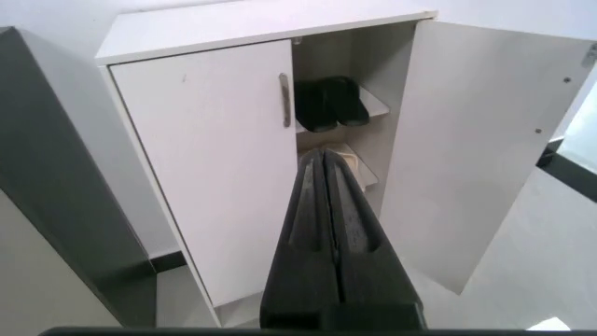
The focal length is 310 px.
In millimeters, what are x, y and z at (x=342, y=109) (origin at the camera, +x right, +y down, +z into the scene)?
(107, -142, 701)

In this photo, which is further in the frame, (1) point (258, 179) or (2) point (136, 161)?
(2) point (136, 161)

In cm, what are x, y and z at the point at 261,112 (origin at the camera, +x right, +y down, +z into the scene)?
(-5.9, -10.6, 54.7)

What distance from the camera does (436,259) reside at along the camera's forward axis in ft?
2.669

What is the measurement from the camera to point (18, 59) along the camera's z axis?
0.599m

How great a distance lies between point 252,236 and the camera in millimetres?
743

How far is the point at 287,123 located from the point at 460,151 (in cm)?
34.9

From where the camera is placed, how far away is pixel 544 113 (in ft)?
1.600

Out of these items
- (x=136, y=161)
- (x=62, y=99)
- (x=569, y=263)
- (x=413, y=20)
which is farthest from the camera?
(x=569, y=263)

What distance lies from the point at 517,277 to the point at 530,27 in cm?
82.6

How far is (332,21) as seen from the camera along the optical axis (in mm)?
501

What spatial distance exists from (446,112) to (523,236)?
0.902 metres

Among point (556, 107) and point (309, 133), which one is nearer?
point (556, 107)

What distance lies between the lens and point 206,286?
2.641ft

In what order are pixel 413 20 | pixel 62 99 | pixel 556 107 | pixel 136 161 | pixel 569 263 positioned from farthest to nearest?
pixel 569 263 > pixel 136 161 > pixel 62 99 > pixel 413 20 > pixel 556 107

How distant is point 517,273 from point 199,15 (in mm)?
1260

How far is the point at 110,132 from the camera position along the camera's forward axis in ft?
2.618

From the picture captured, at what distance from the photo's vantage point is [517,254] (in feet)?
3.714

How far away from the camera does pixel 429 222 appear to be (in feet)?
2.508

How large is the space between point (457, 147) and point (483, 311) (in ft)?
2.243

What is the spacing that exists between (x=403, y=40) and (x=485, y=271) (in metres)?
0.891

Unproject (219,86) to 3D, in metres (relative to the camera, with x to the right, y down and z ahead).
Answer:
(-0.119, -0.137, 0.494)
